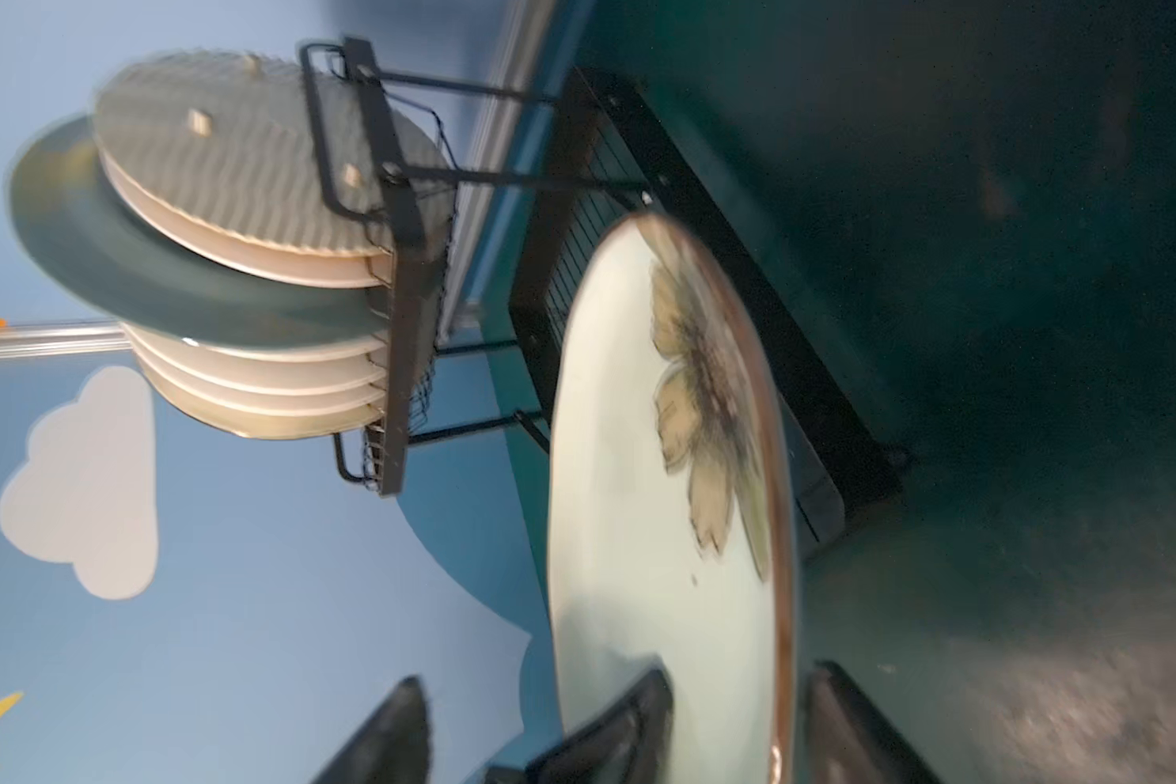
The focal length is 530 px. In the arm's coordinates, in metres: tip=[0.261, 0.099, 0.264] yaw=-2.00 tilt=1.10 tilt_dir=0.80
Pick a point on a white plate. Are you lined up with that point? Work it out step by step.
White plate: pixel (321, 377)
Where the gripper would land, going straight down: (1146, 473)
Offset right in the picture: about -0.290 m
Offset up in the picture: about 0.023 m
Picture right, in the arm's axes = (cos(yaw), sin(yaw)) = (cos(-2.00), sin(-2.00)) = (-0.416, -0.909)
Picture up, in the arm's axes = (-sin(yaw), cos(yaw)) = (0.909, -0.416)
Move = offset right * picture right + offset up * picture up = -0.290 * (-0.416, -0.909) + 0.023 * (0.909, -0.416) = (0.142, 0.254) m
New position = tip + move = (0.261, 0.099) + (0.142, 0.254) = (0.403, 0.353) m
Length of the move = sqrt(0.142^2 + 0.254^2) = 0.291 m
Lined up (within 0.02 m)? 0.291 >= 0.02, so no
